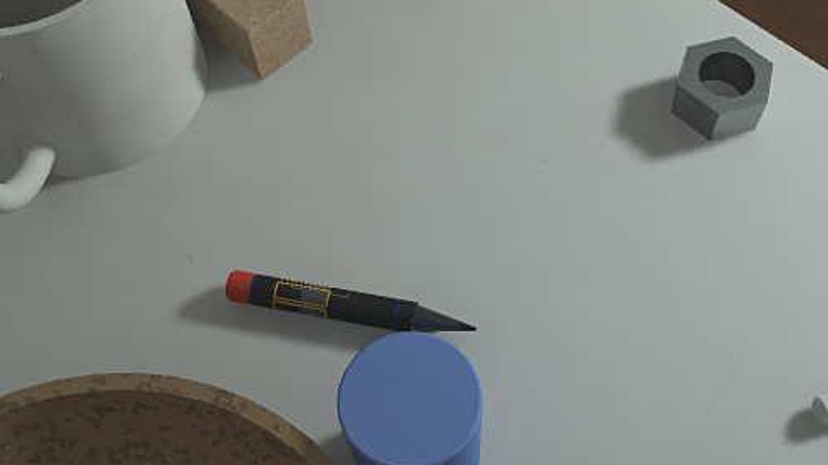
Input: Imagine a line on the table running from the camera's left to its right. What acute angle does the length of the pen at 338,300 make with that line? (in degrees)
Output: approx. 12°
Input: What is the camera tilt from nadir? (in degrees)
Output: approx. 29°
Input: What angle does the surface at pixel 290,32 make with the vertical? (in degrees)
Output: approx. 0°
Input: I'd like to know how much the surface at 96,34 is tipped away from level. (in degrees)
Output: approx. 90°
